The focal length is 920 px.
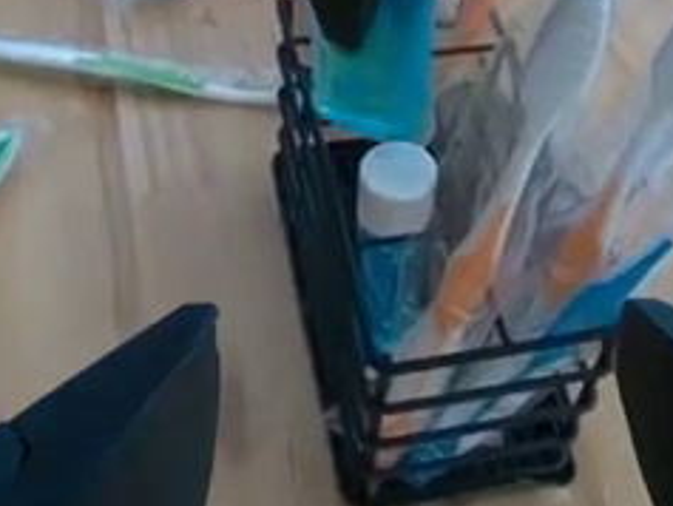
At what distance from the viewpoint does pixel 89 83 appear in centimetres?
42.3

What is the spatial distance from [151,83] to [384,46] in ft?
0.64

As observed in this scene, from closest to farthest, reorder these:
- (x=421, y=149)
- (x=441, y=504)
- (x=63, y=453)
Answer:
(x=63, y=453) < (x=421, y=149) < (x=441, y=504)

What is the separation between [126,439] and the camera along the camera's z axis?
74mm

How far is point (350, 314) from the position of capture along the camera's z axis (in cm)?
28.3

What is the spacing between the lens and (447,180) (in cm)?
26.6

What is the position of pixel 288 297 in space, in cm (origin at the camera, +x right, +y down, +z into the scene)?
(-1.9, 1.6, 36.1)

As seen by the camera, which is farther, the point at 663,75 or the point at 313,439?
the point at 313,439

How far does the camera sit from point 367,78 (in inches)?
10.23

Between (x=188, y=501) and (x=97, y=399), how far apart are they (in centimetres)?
1.9

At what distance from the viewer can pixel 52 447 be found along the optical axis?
7.1cm

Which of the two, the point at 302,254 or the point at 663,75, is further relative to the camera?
the point at 302,254

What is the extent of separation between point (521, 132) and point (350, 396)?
0.407 ft

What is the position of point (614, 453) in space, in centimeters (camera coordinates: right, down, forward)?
(9.8, 7.0, 32.8)

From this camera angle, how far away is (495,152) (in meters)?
0.23

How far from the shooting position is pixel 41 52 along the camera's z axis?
422 mm

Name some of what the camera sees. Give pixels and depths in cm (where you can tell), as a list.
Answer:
- black wire caddy (435, 348)
- white cap (396, 183): 26.3 cm

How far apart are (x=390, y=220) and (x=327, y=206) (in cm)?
2.8
